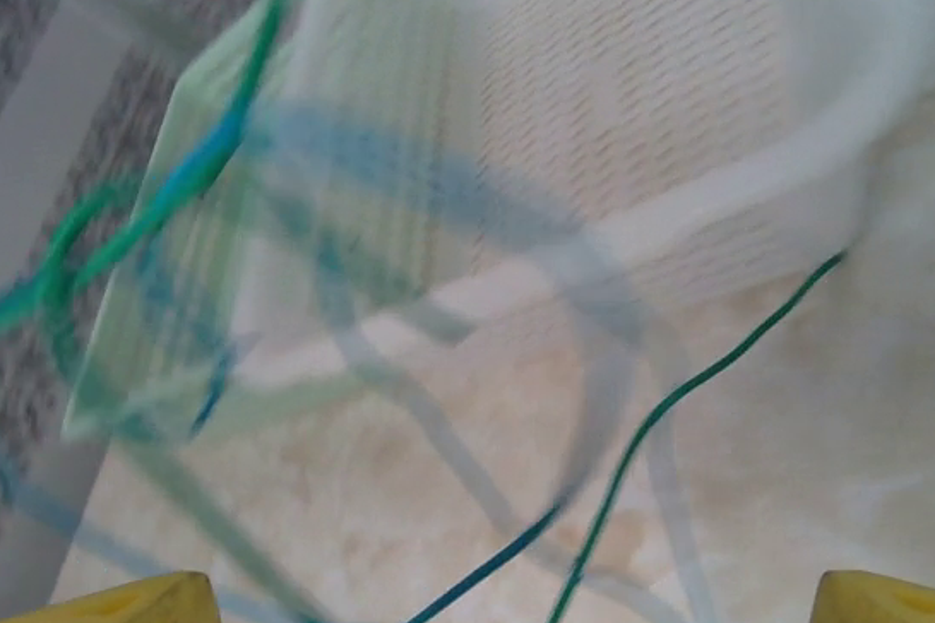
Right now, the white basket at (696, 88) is 10.8 inches from the gripper tips.
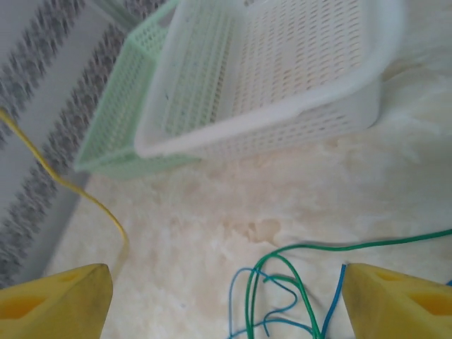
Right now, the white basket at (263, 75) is 12.8 inches from the gripper tips.
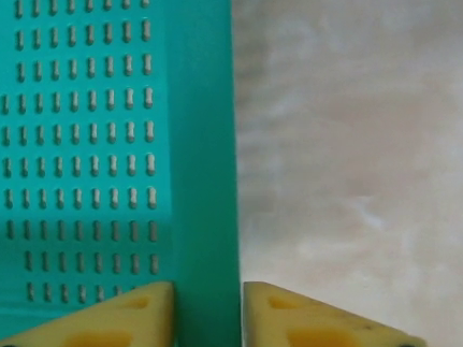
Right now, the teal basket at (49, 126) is 4.4 inches from the gripper tips.
